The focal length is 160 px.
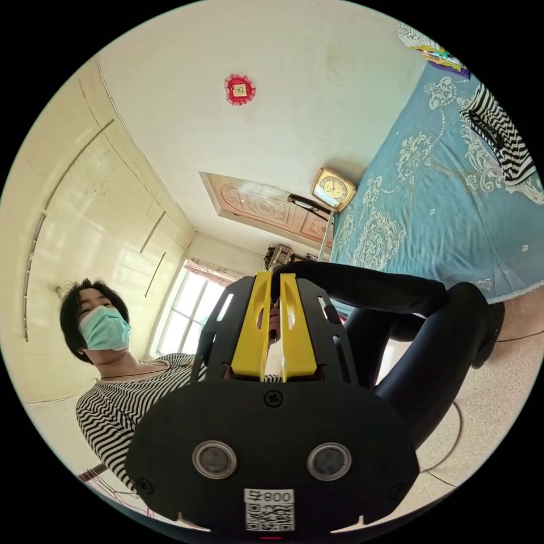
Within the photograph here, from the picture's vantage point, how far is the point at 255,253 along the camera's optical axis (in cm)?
392.3

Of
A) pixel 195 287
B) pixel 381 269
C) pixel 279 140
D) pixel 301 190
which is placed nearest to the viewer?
pixel 381 269

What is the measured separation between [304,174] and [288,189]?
0.324 metres

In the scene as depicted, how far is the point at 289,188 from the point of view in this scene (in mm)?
1718

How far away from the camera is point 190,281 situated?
13.233ft

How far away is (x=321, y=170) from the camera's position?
4.103 ft

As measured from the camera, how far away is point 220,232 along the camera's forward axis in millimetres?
3606

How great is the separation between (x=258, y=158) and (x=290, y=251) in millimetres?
1906

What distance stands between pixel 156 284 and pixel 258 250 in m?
2.652

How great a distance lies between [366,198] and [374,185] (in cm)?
12.6

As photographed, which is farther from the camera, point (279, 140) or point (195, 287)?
point (195, 287)

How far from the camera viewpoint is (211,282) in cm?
398.0

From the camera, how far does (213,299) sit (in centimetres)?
387.3

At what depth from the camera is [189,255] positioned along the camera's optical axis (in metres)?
3.917

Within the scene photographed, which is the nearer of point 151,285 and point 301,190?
point 301,190

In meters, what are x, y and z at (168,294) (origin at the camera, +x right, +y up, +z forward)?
(-2.788, -0.470, 3.698)

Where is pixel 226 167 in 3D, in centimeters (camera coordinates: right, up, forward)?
(-56.0, 134.7, 164.6)

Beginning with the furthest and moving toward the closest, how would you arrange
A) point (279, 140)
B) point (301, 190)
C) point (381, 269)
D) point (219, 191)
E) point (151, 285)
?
point (151, 285) → point (219, 191) → point (301, 190) → point (279, 140) → point (381, 269)

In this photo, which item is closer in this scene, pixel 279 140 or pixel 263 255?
pixel 279 140

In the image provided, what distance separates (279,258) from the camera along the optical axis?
305.5 centimetres

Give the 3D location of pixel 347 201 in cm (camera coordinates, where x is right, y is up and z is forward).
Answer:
(75.4, 75.7, 139.3)

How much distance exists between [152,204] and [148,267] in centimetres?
132.3

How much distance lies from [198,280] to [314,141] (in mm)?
4034
